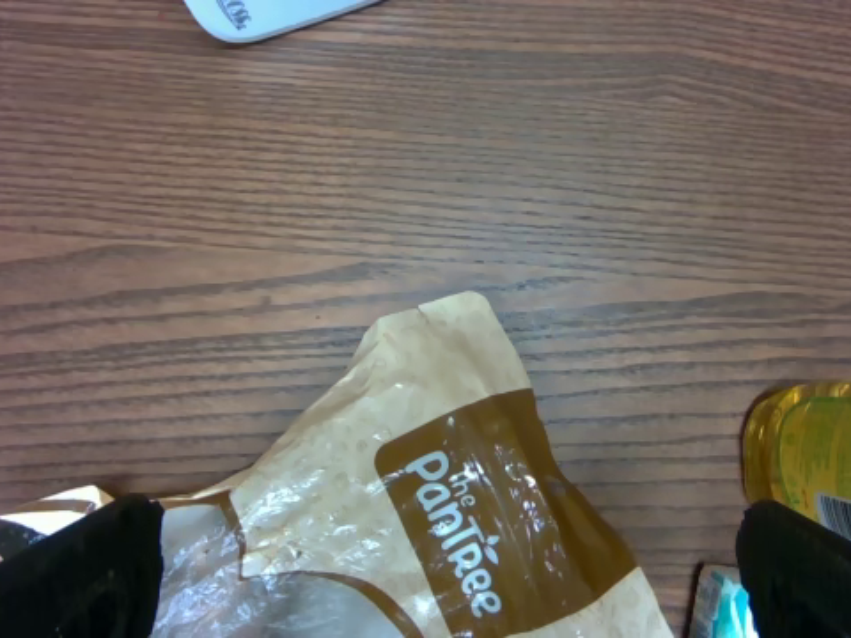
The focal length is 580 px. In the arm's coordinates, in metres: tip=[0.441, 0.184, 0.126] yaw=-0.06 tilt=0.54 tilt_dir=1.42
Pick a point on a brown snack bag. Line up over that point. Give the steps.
Brown snack bag: at (454, 479)
Spot straight below the gripper: (449, 456)
Gap right in the picture: about 0.002 m
Gap up in the picture: about -0.007 m
Picture right, in the arm's axes = (cos(yaw), sin(yaw)) = (cos(-0.06), sin(-0.06)) = (0.998, -0.060)
Picture up, in the arm's axes = (-sin(yaw), cos(yaw)) = (0.060, 0.998)
Move = gap right * picture right + gap up * picture up = 0.002 * (0.998, -0.060) + (-0.007) * (0.060, 0.998) = (0.002, -0.007) m
Target = tip + move = (0.441, 0.184) + (0.002, -0.007) = (0.443, 0.177) m
Distance to move = sqrt(0.002^2 + (-0.007)^2) = 0.007 m
Lined up already (within 0.02 m)? 0.007 < 0.02, so yes
